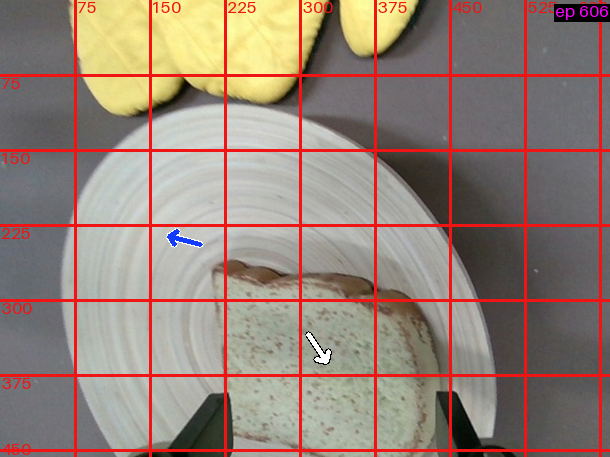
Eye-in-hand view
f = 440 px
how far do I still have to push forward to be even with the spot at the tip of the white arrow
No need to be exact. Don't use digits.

eighty-one millimetres

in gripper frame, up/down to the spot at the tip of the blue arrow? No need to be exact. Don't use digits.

up: fifty-four millimetres

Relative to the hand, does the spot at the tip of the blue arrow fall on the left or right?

left

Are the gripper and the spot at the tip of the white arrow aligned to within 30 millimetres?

yes

